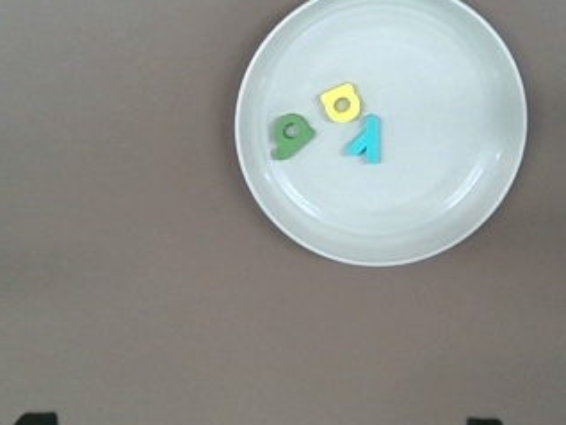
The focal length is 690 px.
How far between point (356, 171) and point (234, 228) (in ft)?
0.33

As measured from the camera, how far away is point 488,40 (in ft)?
1.46

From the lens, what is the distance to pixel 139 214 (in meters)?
0.52

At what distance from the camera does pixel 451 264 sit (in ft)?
1.70

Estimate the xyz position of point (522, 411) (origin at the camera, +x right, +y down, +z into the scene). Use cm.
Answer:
(19.4, 16.1, 55.6)

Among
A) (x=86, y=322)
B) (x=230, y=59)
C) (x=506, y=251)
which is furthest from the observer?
(x=86, y=322)

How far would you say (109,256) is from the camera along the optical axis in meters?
0.53

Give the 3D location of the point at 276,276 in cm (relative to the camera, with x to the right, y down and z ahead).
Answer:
(-0.4, 4.8, 52.9)

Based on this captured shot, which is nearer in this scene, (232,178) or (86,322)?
(232,178)

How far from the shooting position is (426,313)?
53.2 centimetres

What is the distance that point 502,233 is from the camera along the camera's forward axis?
50.8 cm

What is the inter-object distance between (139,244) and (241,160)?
0.11 metres

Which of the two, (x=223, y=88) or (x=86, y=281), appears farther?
(x=86, y=281)

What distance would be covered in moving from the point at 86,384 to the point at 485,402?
322mm

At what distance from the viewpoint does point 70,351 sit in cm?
55.9

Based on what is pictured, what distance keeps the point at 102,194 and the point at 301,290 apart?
6.52 inches

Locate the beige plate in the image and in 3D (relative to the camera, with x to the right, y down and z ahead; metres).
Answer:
[454, 182], at (0.124, -0.022, 0.491)

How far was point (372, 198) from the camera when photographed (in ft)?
1.64
